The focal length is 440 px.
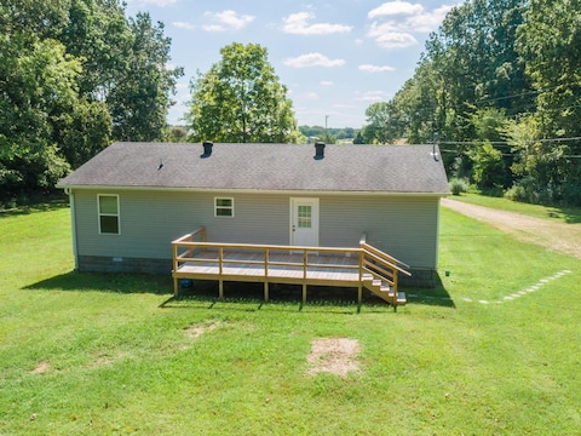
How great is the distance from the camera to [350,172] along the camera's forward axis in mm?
13448

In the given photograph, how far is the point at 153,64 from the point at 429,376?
40047 mm

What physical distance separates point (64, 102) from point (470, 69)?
4101 centimetres

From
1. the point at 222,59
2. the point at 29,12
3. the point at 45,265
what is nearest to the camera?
the point at 45,265

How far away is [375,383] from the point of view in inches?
279

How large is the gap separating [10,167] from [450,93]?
143ft

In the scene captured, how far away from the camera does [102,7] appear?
126 feet

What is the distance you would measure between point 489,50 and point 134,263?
48448mm

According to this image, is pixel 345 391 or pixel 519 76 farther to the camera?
pixel 519 76

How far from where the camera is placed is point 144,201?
1386 centimetres

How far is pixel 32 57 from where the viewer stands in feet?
90.4

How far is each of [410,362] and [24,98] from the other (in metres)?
29.1

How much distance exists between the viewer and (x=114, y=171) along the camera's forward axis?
1430cm

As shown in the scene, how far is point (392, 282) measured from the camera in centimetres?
1130

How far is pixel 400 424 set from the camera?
608cm

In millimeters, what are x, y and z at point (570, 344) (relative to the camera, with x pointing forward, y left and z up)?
(8645, -5530, -2497)

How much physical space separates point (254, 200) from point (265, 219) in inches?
26.1

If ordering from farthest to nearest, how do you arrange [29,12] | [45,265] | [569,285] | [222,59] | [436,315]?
[222,59]
[29,12]
[45,265]
[569,285]
[436,315]

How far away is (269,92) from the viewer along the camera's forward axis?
121 ft

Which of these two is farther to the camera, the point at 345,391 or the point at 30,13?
the point at 30,13

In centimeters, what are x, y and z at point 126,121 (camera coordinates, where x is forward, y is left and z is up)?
(3901, 1427, 837)

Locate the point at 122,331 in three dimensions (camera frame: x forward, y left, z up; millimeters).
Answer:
(9258, 3460, -2340)

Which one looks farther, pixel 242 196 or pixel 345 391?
pixel 242 196
